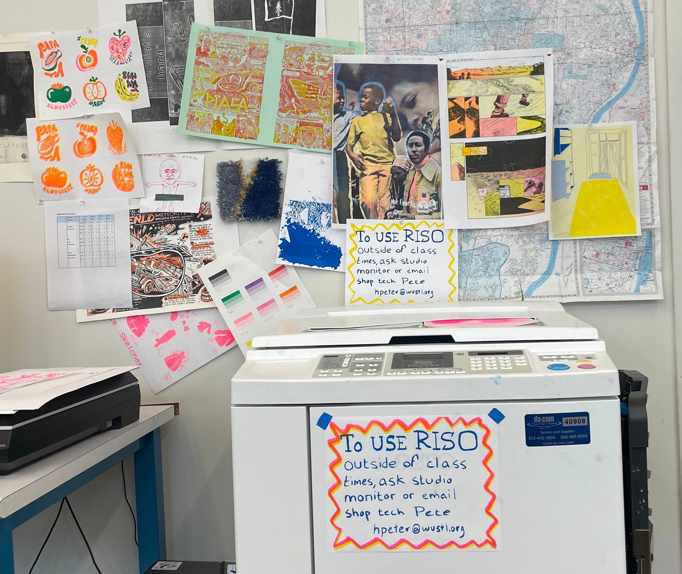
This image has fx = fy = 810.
Give the 3D distance separating the printer control panel @ (421, 364) and the comic print titled piasa @ (260, 86). Answer in meters. Digits only. Answer: 0.9
What's the distance from my viewpoint to the printer lid @ (426, 325)? Answer in meters. Digits only. Answer: 1.5
What's the 3D distance the pink paper on printer @ (483, 322) to the printer lid @ (426, 325)? Answer in meters. Digits only. Answer: 0.1
